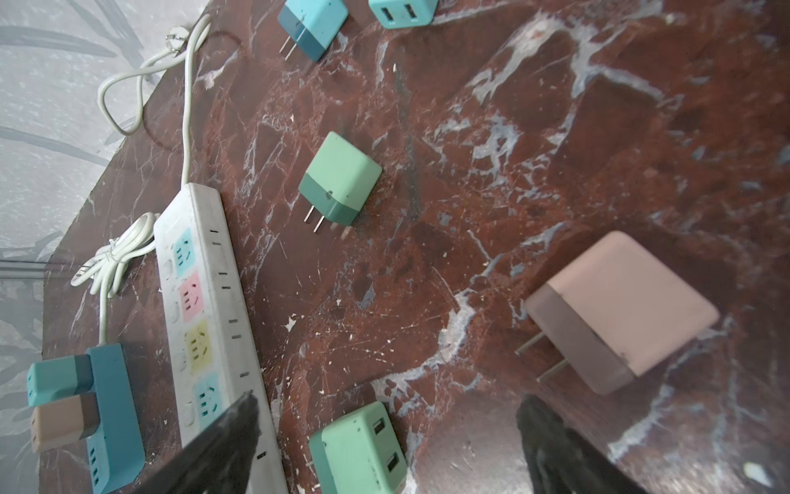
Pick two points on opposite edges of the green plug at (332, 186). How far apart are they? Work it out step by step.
Actual size ≈ 4.4 cm
Opposite edges: (306, 171), (363, 205)
Size in the image = √((363 - 306)² + (205 - 171)²) = 66 px
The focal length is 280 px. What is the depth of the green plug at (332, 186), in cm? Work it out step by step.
Distance = focal length · actual size / size in the image = 280 · 4.4 / 66 = 18.7 cm
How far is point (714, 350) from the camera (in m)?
0.108
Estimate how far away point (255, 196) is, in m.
0.263
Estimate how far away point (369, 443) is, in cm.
15.1
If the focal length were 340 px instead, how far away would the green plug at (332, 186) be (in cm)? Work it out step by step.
Distance = focal length · actual size / size in the image = 340 · 4.4 / 66 = 22.7 cm
